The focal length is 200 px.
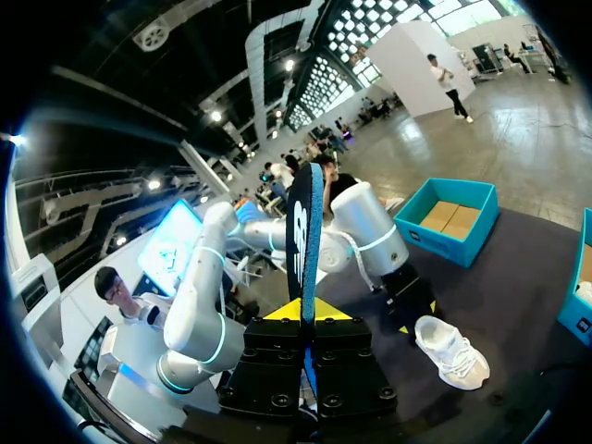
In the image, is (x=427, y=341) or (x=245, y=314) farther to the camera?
(x=245, y=314)

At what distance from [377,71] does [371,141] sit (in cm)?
287.2

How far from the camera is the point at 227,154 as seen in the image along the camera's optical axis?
704.3cm

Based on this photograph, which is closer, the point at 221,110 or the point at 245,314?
the point at 245,314

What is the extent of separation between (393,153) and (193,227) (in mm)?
4210

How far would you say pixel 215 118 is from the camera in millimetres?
5580

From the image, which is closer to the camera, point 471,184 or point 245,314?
point 471,184

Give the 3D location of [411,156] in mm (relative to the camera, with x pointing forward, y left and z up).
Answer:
(3278, -2008, 1390)

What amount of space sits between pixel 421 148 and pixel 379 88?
4.505 metres

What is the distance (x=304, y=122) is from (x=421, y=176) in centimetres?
608.2

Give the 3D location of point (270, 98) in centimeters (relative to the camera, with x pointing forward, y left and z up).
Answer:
(645.3, 153.7, 515.5)

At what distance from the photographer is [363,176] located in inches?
165.86

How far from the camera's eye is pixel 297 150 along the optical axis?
691.9 centimetres

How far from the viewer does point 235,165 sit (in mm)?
7158

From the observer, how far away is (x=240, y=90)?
5.132 m

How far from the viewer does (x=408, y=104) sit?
15.244 feet

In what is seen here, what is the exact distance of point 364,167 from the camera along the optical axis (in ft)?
14.798
